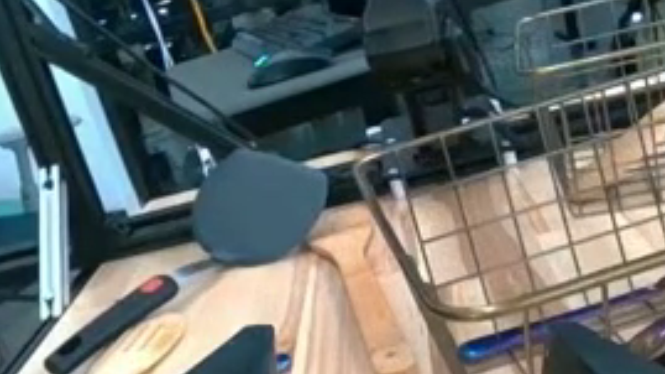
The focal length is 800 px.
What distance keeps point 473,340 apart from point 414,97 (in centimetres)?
34.2

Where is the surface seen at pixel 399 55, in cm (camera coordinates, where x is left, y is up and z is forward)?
(-6.0, 11.6, 71.9)

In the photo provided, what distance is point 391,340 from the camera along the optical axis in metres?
0.491

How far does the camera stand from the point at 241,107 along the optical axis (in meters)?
1.093

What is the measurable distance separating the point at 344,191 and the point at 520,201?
0.186m

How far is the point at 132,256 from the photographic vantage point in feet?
2.610

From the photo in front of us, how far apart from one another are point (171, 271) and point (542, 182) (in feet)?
1.104

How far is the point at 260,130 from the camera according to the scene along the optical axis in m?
1.100

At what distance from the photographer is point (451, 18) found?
0.761 m

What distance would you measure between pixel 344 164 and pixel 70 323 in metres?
0.312

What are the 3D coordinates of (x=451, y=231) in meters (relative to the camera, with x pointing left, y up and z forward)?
(-0.094, -0.036, 0.630)

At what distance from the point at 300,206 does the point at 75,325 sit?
21.4cm

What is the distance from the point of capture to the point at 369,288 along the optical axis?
0.568m

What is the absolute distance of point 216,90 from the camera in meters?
1.221

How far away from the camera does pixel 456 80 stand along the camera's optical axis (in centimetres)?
76.1

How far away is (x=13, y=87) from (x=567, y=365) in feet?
2.415

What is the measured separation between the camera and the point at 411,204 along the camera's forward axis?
68.3cm

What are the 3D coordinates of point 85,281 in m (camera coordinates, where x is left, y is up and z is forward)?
(0.237, -0.091, 0.769)
